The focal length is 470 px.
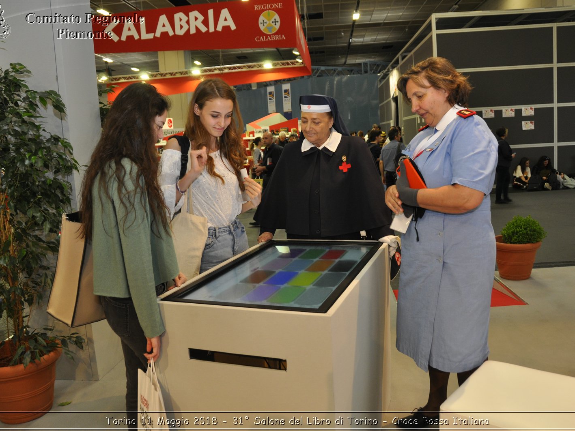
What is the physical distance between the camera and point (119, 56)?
18.2 meters

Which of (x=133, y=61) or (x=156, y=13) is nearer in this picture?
(x=156, y=13)

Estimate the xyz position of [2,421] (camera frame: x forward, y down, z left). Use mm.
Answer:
(2701, 1175, 1626)

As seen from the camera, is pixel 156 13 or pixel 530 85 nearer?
pixel 156 13

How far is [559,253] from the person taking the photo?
5.40m

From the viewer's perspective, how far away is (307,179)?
2.42m

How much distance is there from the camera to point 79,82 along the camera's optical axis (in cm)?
300

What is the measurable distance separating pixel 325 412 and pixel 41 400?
2098 millimetres

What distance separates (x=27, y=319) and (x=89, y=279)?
5.64 feet

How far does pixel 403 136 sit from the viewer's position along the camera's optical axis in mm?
12035

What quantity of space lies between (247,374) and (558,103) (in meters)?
10.3

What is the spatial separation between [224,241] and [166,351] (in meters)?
0.66

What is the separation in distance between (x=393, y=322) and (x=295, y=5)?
367 centimetres

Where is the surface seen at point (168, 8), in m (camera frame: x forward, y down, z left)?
(5.20, -2.29, 1.32)

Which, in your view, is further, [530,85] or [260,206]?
[530,85]

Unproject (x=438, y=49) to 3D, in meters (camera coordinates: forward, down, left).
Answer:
(9.16, -3.29, -2.98)

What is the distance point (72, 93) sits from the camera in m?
2.92

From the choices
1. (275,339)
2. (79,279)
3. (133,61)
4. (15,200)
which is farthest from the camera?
(133,61)

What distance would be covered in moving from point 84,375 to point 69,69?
77.1 inches

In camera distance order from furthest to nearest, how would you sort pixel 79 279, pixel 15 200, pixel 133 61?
pixel 133 61, pixel 15 200, pixel 79 279

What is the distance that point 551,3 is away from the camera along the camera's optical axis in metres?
11.5

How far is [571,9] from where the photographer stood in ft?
28.9

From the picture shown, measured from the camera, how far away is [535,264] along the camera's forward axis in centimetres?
507
